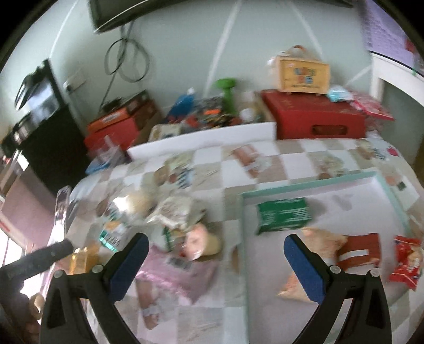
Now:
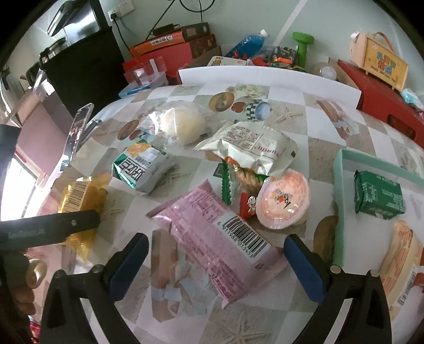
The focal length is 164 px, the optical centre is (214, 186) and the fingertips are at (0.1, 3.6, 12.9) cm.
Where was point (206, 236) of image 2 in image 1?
[162, 272]
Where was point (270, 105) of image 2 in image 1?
[195, 170]
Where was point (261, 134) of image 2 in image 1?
[180, 204]
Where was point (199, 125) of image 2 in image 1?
[147, 202]
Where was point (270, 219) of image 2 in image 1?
[192, 254]
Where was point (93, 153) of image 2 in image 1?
[81, 228]
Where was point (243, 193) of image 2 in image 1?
[179, 242]
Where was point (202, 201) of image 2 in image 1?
[154, 255]
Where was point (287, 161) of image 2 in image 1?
[197, 217]
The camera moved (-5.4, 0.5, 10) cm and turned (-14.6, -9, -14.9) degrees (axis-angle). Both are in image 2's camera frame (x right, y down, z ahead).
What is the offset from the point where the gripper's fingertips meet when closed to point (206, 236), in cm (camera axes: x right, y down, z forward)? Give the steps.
Same point in image 1: (162, 272)
Lens distortion: too large to triangulate
Depth by eye ≈ 10.8 cm
Right of the camera = (x - centre x) × depth / focal length = (206 - 214) × 10.8 / 164 = -0.5 cm
Down from the camera = (y - centre y) × depth / focal length = (236 - 186) × 10.8 / 164 = 3.3 cm
From the fingertips = (right, down, depth) - fingertips = (-0.5, 3.3, 10.8) - (0.1, 3.6, 12.9) = (-0.6, -0.3, -2.1) cm
Is that point where the fingertips would close? yes
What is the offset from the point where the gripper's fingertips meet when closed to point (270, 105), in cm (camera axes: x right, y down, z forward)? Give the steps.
Same point in image 1: (195, 170)
Lens distortion: too large to triangulate
Depth by eye ≈ 21.4 cm
Right of the camera ≈ 8.4 cm
Down from the camera ≈ -12.2 cm
From the fingertips = (right, down, depth) - fingertips = (8.4, -12.2, 21.4) - (0.1, 3.6, 12.9) = (8.3, -15.8, 8.5) cm
Is that point where the fingertips would close? no
